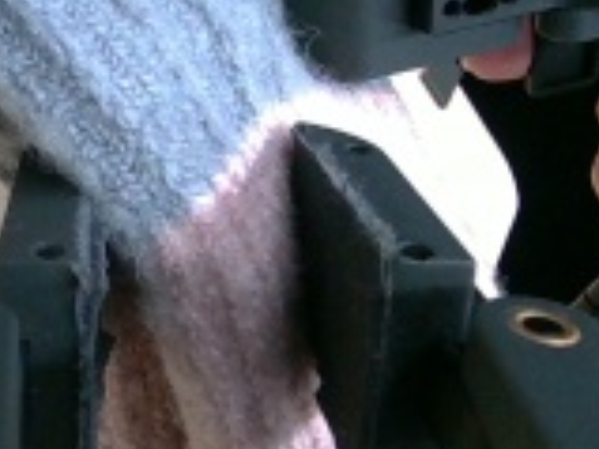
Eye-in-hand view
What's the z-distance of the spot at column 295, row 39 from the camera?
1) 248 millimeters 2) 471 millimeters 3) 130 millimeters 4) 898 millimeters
3) 130 millimeters

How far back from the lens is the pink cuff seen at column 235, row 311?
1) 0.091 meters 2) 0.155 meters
1) 0.091 meters

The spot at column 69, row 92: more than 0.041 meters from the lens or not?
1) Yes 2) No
1) Yes

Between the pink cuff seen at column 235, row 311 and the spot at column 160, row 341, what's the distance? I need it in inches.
0.4 inches

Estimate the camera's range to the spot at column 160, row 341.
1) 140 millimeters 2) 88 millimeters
2) 88 millimeters

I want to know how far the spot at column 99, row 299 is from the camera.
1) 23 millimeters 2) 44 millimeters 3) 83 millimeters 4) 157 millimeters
3) 83 millimeters

